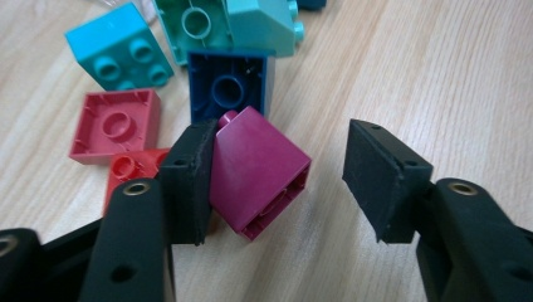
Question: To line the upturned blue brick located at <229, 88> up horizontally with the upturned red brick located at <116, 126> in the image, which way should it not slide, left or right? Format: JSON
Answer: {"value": "right"}

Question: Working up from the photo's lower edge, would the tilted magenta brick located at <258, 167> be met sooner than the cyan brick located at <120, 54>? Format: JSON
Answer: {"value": "yes"}

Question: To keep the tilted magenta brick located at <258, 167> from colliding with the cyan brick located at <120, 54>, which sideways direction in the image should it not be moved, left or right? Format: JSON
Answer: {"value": "left"}

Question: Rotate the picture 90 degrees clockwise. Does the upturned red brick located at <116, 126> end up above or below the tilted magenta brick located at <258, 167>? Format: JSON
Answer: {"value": "above"}

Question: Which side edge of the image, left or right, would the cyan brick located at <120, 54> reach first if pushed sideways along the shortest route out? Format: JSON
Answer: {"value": "left"}

